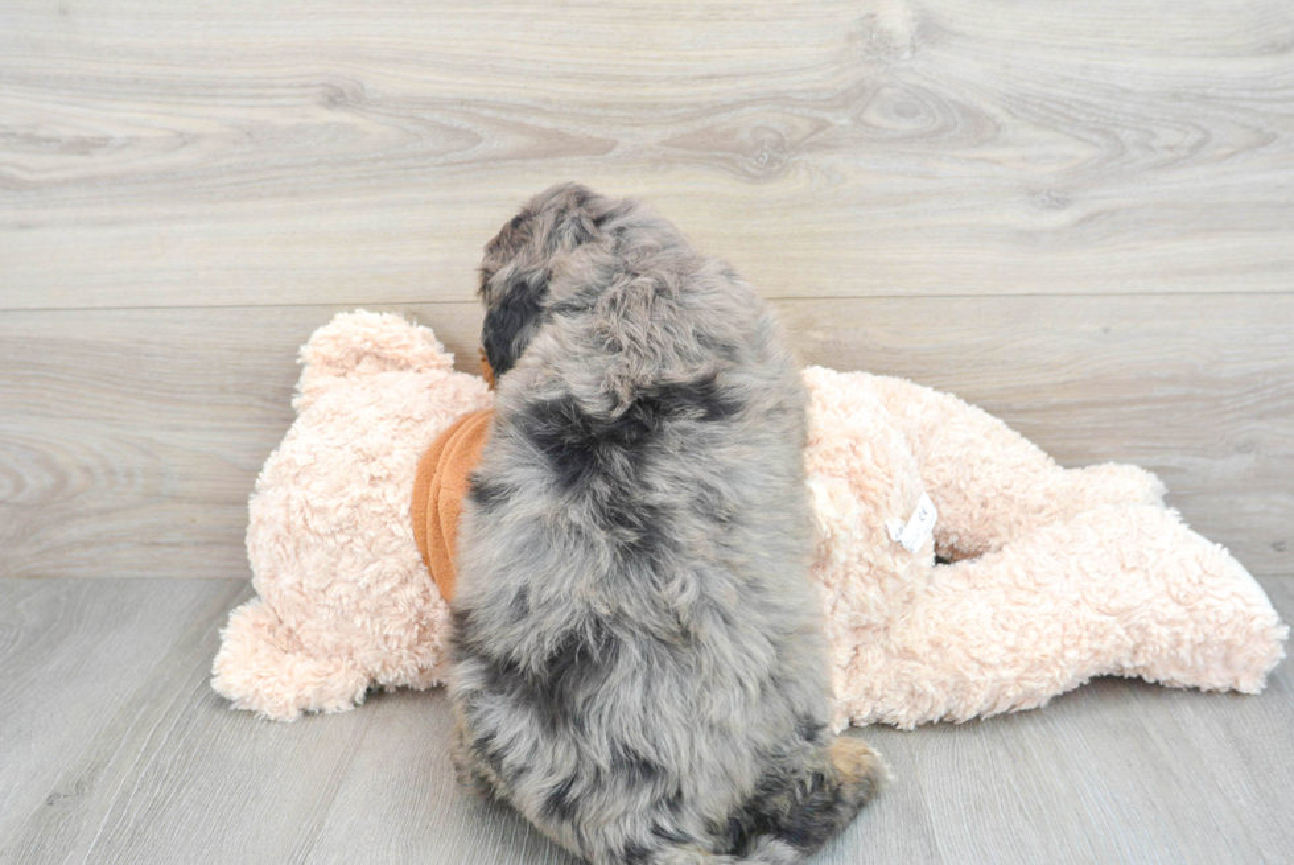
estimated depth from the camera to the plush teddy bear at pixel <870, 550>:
0.66 m
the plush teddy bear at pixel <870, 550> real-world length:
0.54 m
